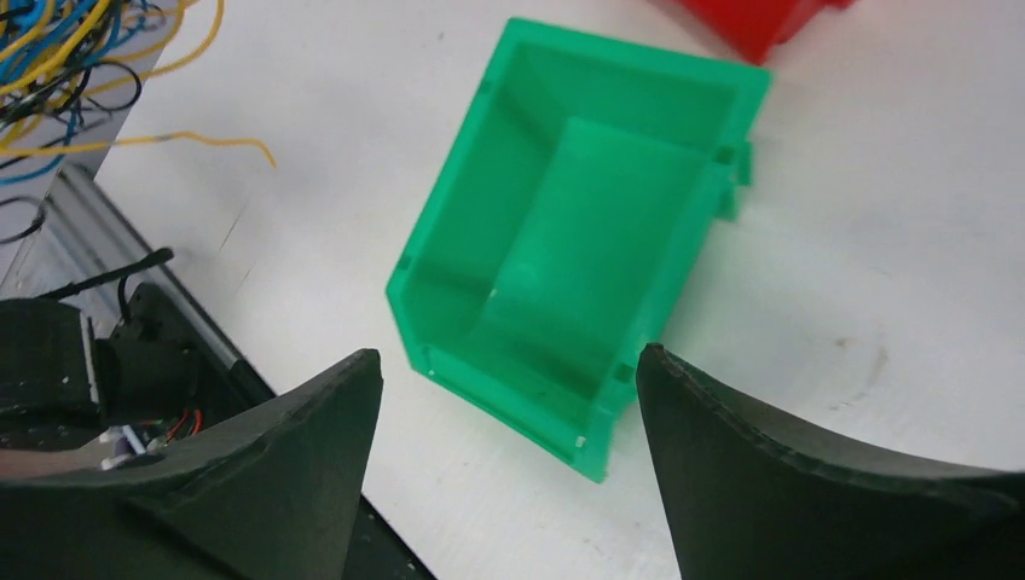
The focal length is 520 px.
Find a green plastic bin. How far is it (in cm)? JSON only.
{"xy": [600, 162], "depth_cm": 29.3}
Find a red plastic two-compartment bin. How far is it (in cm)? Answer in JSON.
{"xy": [756, 24], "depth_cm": 23.3}
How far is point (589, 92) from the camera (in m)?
0.257
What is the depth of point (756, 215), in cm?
25.8
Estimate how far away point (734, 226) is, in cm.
26.1
